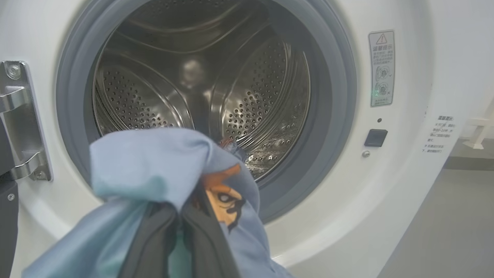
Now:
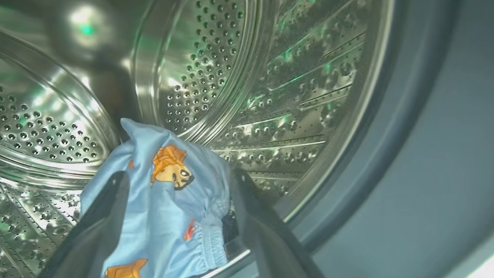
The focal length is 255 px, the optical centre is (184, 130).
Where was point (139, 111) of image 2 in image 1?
[210, 120]
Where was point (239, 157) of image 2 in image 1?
[270, 159]
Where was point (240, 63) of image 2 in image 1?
[279, 100]
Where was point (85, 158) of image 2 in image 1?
hidden
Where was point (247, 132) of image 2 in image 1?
[278, 144]
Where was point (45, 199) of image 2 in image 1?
hidden
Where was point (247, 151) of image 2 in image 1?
[276, 155]
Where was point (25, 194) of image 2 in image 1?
hidden
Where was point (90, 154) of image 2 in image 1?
hidden
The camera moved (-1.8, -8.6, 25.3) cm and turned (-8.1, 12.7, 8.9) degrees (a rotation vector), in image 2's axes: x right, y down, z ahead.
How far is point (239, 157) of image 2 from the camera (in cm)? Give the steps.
Same point in image 1: (270, 159)
Lens distortion: small
Corrected for the turn = (270, 159) rotated by (8.1, -12.7, -8.9) degrees = (211, 114)
Shift in y = 114 − 157 = -43 px
Pixels from centre = 114 − 130 = -16 px
Depth = (focal length × move down − pixels from centre × move ahead) ÷ shift = (255 × (-8.6) − (-16) × 25.3) ÷ (-43) = (-2193 − (-404.8)) ÷ (-43) = -1788.2 ÷ (-43) = 41.6 cm
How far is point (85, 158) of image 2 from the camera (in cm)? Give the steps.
Same point in image 1: hidden, so can't triangulate
Estimated depth ≈ 46.5 cm
